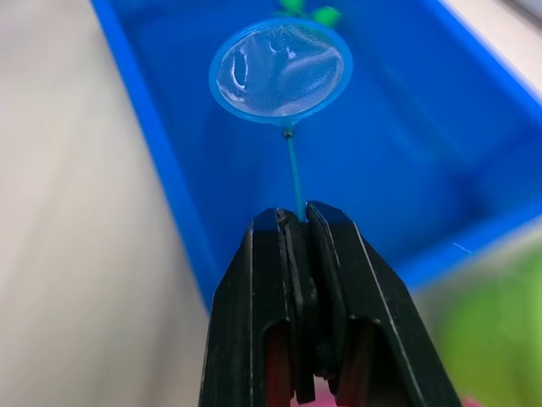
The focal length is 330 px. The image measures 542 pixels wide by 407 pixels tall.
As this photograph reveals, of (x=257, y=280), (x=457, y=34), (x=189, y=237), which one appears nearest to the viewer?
(x=257, y=280)

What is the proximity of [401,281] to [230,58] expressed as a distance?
15.5cm

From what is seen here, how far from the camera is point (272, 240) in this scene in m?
0.070

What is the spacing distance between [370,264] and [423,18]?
21.9cm

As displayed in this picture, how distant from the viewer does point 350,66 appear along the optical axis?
0.171 metres

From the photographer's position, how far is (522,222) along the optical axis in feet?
0.492

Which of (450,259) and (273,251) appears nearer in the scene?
(273,251)

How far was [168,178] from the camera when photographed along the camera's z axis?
0.151 m

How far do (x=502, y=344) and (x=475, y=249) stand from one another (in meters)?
0.043

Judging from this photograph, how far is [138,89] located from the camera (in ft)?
0.578

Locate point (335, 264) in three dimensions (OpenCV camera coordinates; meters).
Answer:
(0.012, 0.012, 0.063)

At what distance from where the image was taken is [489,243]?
146 millimetres

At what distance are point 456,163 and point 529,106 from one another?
0.053m

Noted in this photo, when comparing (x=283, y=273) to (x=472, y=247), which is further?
(x=472, y=247)

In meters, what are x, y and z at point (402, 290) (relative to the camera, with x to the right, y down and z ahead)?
(0.024, 0.016, 0.060)

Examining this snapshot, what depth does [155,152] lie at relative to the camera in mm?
158

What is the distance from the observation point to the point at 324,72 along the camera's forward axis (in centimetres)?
17.7

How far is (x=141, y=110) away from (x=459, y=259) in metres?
0.166

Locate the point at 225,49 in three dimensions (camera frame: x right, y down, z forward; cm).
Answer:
(-2.5, -8.1, 17.8)

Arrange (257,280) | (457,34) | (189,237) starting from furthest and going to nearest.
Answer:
(457,34)
(189,237)
(257,280)

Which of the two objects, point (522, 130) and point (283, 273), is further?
point (522, 130)

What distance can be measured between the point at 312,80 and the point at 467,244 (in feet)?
0.363

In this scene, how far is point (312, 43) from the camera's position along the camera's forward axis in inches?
7.11
